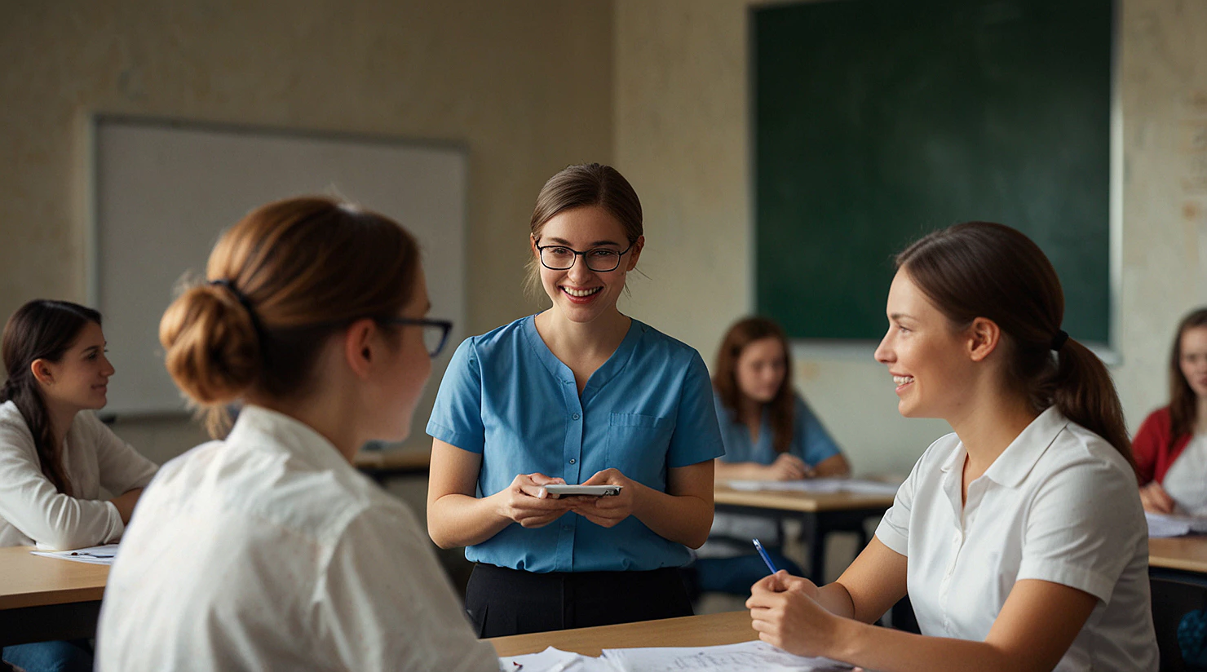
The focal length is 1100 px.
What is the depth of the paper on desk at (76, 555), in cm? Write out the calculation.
Endpoints: (30, 553), (116, 553)
Actual size ≈ 20.1 cm
Apparent size = 116 - 30 = 86 px
Depth = focal length * actual size / apparent size = 1100 * 20.1 / 86 = 257.1 cm
